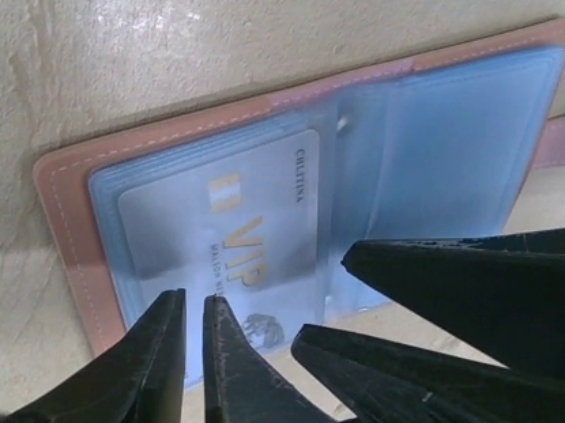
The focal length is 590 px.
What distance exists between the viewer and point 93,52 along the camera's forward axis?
11.9 centimetres

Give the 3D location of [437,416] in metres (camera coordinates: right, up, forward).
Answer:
(0.035, -0.047, 0.138)

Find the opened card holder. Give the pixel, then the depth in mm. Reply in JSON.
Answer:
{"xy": [66, 233], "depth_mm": 141}

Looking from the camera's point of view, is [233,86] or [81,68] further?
[233,86]

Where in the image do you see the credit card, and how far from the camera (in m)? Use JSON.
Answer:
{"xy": [218, 218], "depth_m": 0.159}

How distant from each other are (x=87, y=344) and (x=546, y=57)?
161 millimetres

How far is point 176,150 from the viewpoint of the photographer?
140mm

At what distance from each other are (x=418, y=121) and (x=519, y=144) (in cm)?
4.4

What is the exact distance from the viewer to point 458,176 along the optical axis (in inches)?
7.68

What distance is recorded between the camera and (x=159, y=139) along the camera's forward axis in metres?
0.14

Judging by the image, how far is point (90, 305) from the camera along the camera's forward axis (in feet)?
0.52

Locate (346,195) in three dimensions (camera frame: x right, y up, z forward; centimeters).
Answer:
(1.9, 0.5, 17.9)

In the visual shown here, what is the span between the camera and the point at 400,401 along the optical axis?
0.15 m

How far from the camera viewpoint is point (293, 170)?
161mm

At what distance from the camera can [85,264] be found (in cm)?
15.0

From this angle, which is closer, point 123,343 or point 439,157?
point 123,343

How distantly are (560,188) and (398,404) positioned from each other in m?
0.14

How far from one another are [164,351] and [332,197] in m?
0.09
